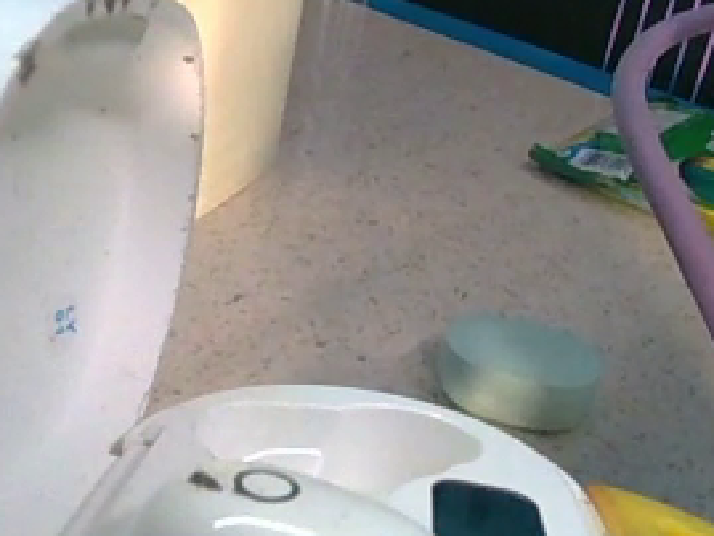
Judging by eye, the spot at (298, 463) is 9 cm from the camera.
From where the picture was taken, the spot at (710, 62) is about 75 cm away.
Comparing the spot at (415, 152) with the spot at (548, 532), the nearer to the camera is the spot at (548, 532).
The extra depth of the spot at (617, 171) over the spot at (195, 420) is 48 cm.
